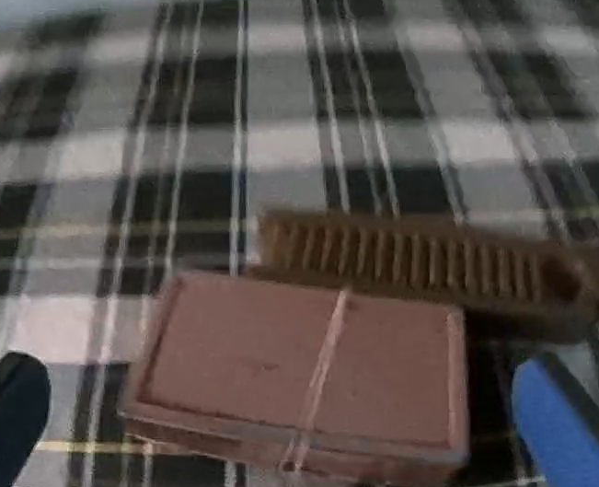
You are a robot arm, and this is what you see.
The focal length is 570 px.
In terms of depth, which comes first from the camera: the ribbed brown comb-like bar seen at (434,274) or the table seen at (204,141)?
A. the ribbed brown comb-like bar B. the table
A
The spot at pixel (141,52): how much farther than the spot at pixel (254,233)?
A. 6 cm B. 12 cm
A
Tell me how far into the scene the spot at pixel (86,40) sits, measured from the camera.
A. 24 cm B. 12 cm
A
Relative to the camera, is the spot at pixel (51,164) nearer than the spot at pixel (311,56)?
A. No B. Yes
B
